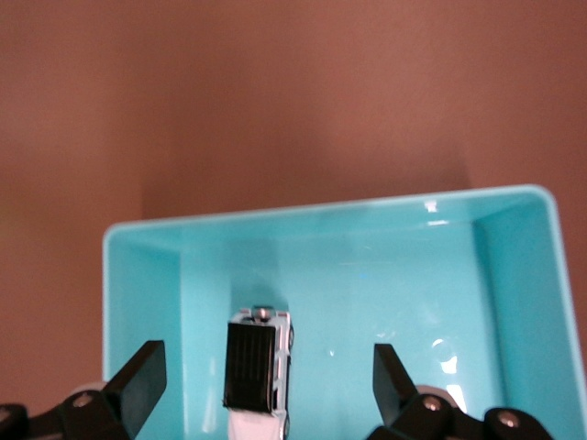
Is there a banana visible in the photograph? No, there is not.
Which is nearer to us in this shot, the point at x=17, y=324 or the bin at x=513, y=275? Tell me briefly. Going with the bin at x=513, y=275.
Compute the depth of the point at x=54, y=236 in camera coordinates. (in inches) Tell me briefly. The depth is 14.8 inches.
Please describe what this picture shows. The picture shows a toy vehicle inside a glossy turquoise container on a reddish-brown surface, with two black gripper fingers at the lower edge.
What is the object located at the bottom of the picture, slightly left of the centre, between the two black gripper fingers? It is a toy vehicle with a white body and a black top.
